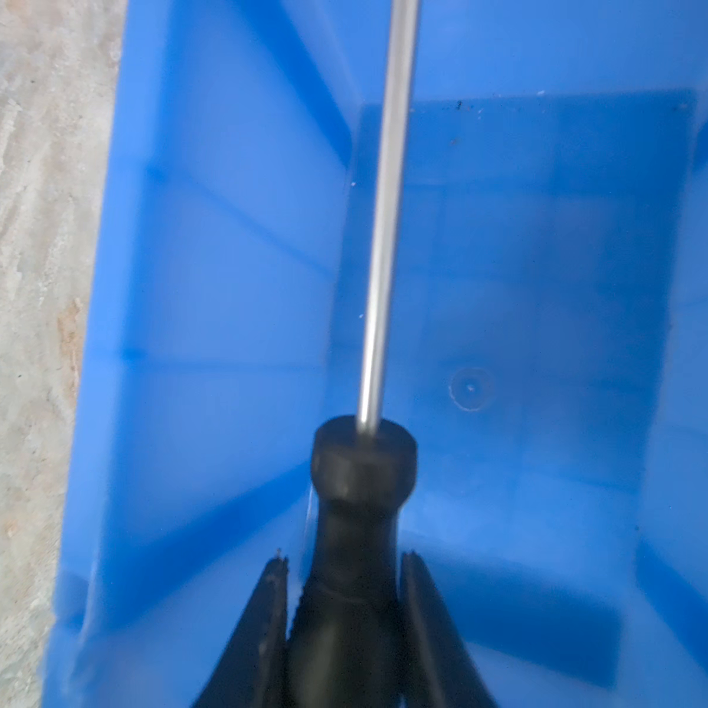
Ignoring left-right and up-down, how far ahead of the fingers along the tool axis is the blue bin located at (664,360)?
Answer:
6.5 cm
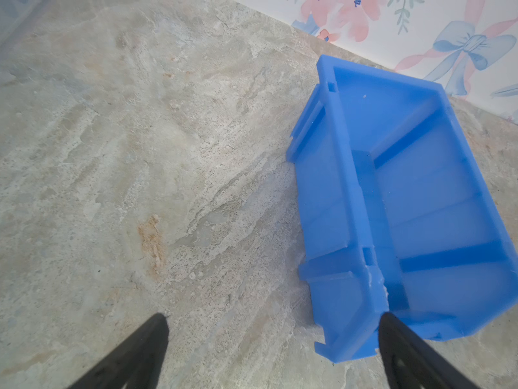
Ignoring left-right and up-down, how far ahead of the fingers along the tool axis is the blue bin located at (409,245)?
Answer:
14.9 cm
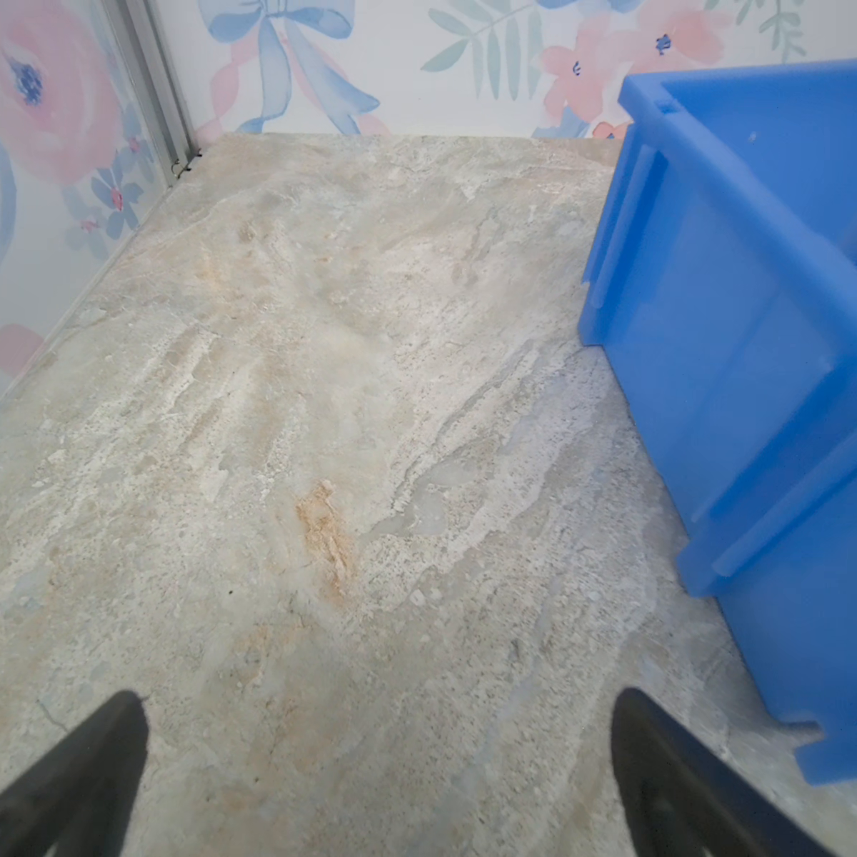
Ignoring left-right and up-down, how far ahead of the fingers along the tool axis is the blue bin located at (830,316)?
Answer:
5.8 cm
